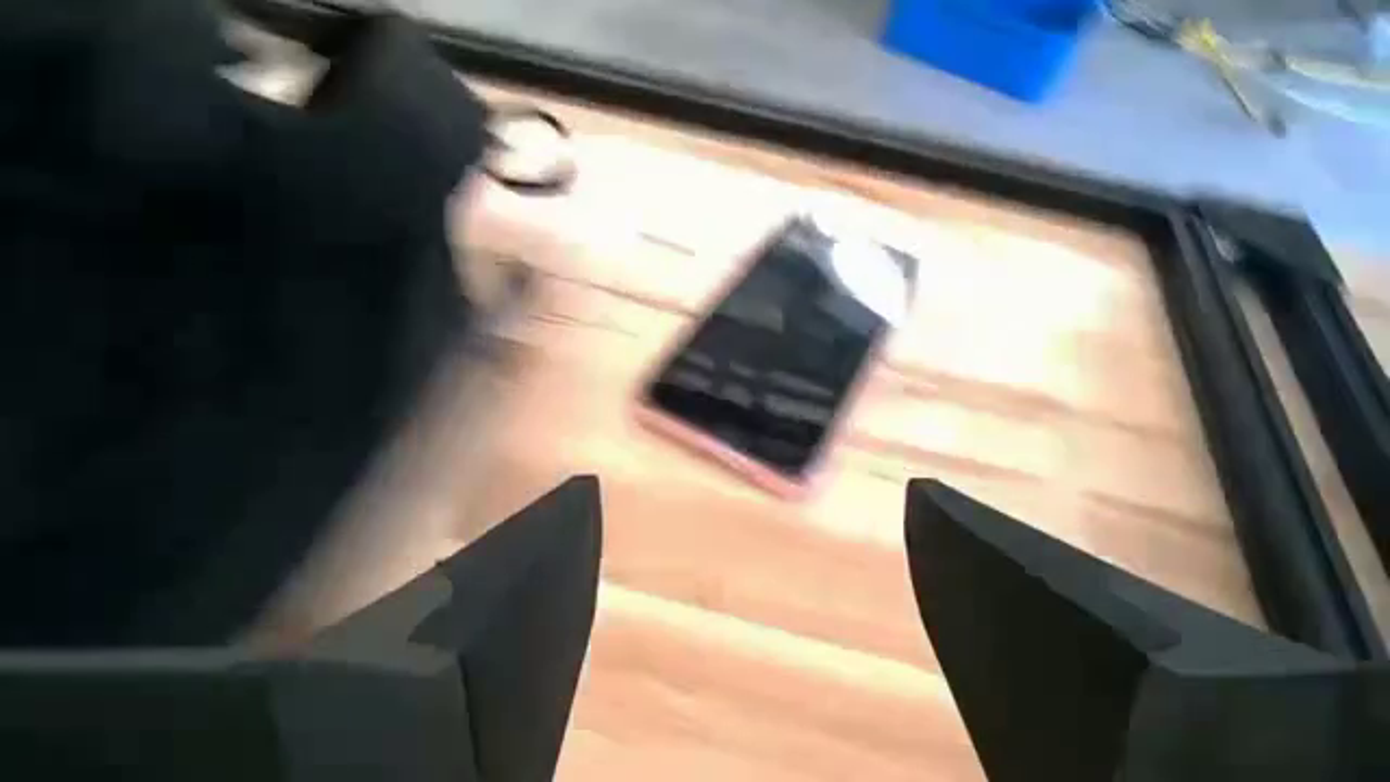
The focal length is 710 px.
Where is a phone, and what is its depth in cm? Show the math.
Location: (750, 389)
Opposite edges: (715, 304), (859, 386)
Apparent size = sqrt((859 - 715)**2 + (386 - 304)**2) = 166 px
True size ~ 7.1 cm
Distance = focal length * true size / apparent size = 710 * 7.1 / 166 = 30.4 cm
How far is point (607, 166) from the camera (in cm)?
37.2
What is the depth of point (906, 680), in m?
0.224
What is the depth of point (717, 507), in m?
0.254
